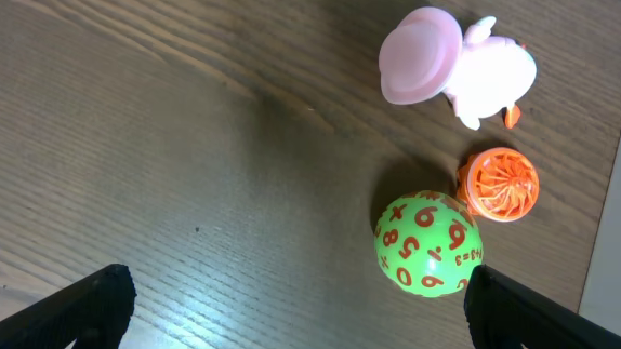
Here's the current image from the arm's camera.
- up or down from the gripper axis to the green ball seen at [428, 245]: down
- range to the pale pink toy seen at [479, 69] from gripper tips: 0.212m
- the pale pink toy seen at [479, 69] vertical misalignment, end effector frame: up 0.024m
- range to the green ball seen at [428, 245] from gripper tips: 0.129m
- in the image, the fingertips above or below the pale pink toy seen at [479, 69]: below
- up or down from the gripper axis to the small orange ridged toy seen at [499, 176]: down
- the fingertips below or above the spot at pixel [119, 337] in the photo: above
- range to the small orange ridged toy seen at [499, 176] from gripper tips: 0.209m
